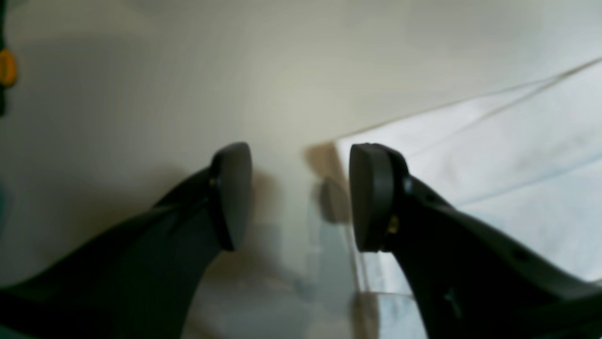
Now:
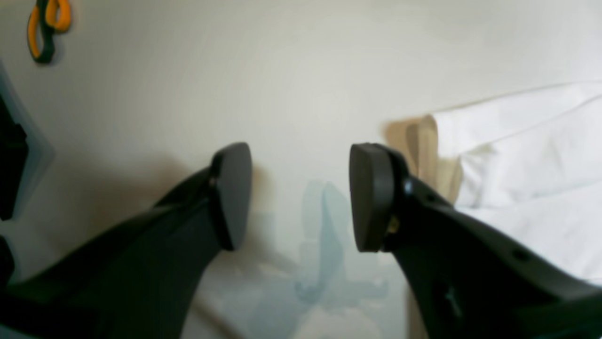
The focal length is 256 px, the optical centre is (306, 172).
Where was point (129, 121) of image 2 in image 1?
[82, 159]
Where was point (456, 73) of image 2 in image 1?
[372, 96]
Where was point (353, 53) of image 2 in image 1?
[281, 83]
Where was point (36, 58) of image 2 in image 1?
out of view
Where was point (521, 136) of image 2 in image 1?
[435, 150]
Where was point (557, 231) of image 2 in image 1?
hidden
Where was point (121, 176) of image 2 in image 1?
[79, 213]
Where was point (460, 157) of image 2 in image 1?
hidden
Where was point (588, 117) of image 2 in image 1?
[490, 129]
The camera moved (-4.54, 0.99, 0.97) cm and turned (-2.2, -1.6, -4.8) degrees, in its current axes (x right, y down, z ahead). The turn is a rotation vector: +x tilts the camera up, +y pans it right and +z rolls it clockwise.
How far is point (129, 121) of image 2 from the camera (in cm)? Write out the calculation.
In image 1: (82, 159)
Lens distortion: small
Without the rotation = (82, 159) rotated by (2.2, 1.6, 4.8) degrees = (96, 131)
Disparity in x = 96 - 129 = -33 px
Pixels from centre = 96 - 306 = -210 px
Depth = (focal length * move right - pixels from centre * move ahead) / disparity = (256 * (-4.54) - (-210) * 0.97) / (-33) = (-1162.24 - (-203.7)) / (-33) = -958.54 / (-33) = 29.0 cm
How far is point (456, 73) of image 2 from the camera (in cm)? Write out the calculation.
In image 1: (372, 96)
Lens distortion: small
Without the rotation = (372, 96) rotated by (2.2, 1.6, 4.8) degrees = (387, 91)
Disparity in x = 387 - 456 = -69 px
Pixels from centre = 387 - 306 = 81 px
Depth = (focal length * move right - pixels from centre * move ahead) / disparity = (256 * (-4.54) - 81 * 0.97) / (-69) = (-1162.24 - 78.57) / (-69) = -1240.81 / (-69) = 18.0 cm
